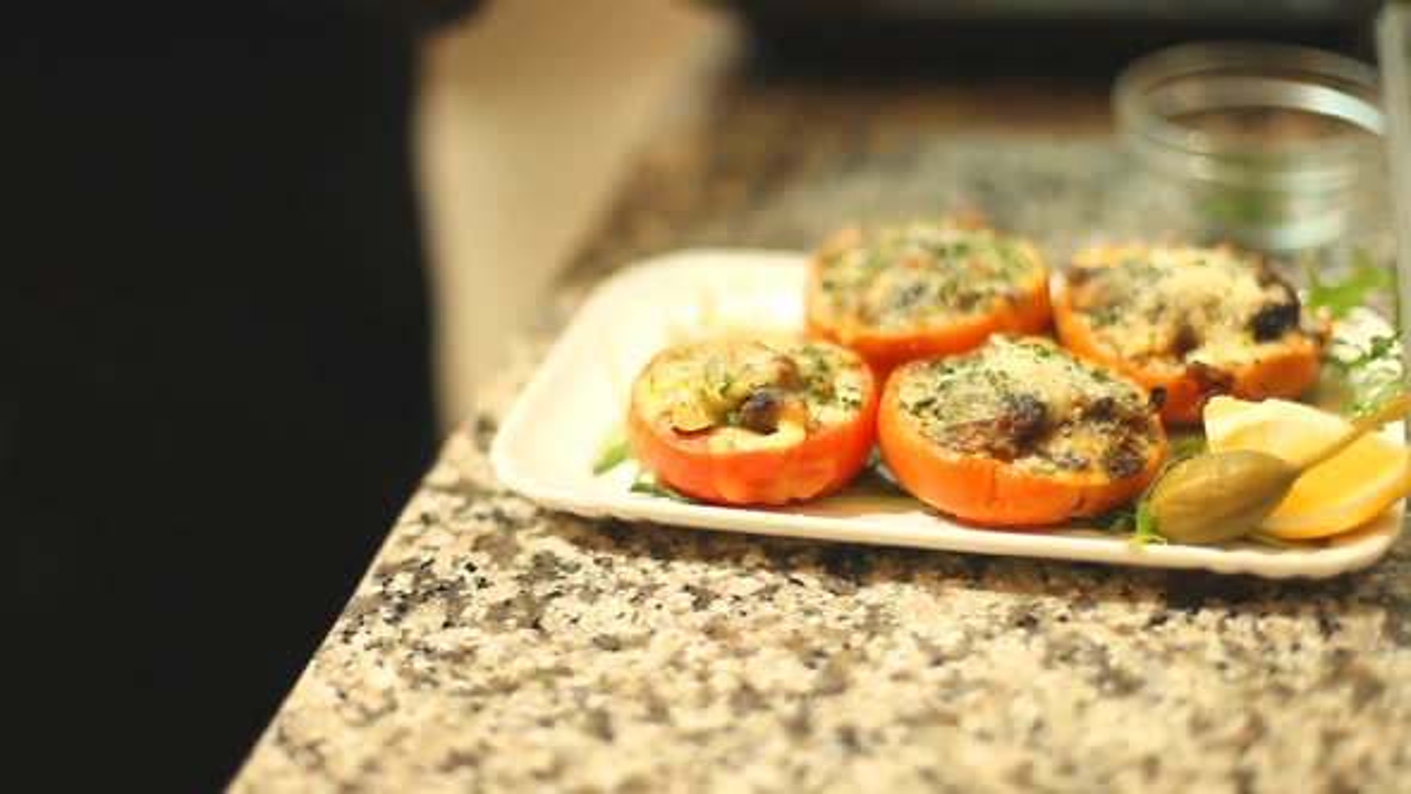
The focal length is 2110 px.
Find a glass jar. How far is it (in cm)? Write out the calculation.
Location: (1259, 137)
Opposite edges: (1115, 87), (1383, 182)
Apparent size = √((1383 − 1115)² + (182 − 87)²) = 284 px
True size ≈ 10.4 cm
Distance from the camera = focal length × true size ÷ apparent size = 2110 × 10.4 ÷ 284 = 77.3 cm
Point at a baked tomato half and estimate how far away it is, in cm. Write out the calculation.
Location: (1019, 434)
Opposite edges: (878, 424), (1165, 448)
Apparent size = √((1165 − 878)² + (448 − 424)²) = 288 px
True size ≈ 7.3 cm
Distance from the camera = focal length × true size ÷ apparent size = 2110 × 7.3 ÷ 288 = 53.5 cm
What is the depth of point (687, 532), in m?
0.565
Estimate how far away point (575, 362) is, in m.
0.635
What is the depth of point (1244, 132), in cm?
79.7
